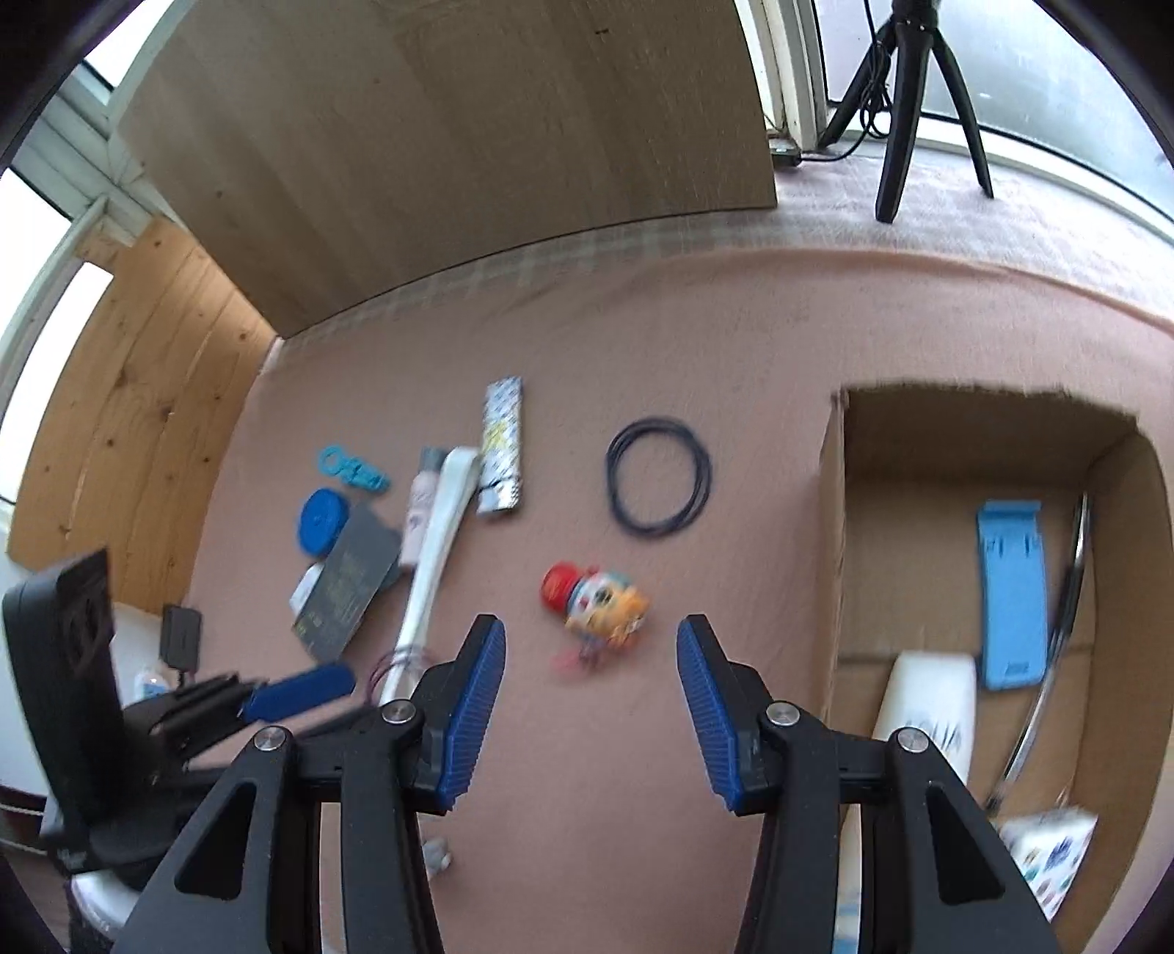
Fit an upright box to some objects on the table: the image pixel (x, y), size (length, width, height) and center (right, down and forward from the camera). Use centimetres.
1. colorful toy figure: [604, 608]; [4.4, 3.8, 1.9]; [0.5, 5.5, 19.2] cm

